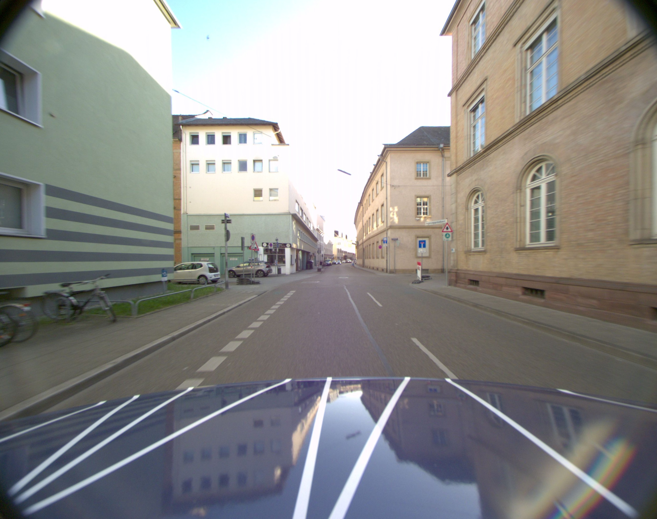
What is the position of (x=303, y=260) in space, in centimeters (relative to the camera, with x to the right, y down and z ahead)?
(-432, -27, 3833)

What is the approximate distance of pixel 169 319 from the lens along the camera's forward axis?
6.44m

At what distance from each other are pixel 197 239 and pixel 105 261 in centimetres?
1810

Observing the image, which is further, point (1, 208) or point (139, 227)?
point (139, 227)

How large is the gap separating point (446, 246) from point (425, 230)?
2.71m

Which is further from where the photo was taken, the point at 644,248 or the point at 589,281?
the point at 589,281

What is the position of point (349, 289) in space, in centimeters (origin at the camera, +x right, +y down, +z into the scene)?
(100, 140, 1161)

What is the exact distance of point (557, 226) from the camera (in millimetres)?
6387

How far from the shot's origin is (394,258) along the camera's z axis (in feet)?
78.9

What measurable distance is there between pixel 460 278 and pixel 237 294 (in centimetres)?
1088

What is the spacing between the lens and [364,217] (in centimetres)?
4384

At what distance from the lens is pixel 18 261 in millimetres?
5307

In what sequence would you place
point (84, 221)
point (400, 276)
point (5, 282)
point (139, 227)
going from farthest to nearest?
point (400, 276) → point (139, 227) → point (84, 221) → point (5, 282)

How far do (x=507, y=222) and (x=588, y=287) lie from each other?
11.0 ft

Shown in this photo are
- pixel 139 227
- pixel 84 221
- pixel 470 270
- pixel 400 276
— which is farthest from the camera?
pixel 400 276

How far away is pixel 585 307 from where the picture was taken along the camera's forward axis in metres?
5.66

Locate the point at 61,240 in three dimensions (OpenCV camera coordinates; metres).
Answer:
(-7.16, -0.56, 6.15)

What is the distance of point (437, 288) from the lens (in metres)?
12.1

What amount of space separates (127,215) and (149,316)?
4088mm

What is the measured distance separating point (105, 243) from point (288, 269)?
17108 mm

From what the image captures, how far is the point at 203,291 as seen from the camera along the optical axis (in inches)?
429

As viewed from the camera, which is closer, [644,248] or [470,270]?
[644,248]

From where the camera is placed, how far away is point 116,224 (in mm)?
7739
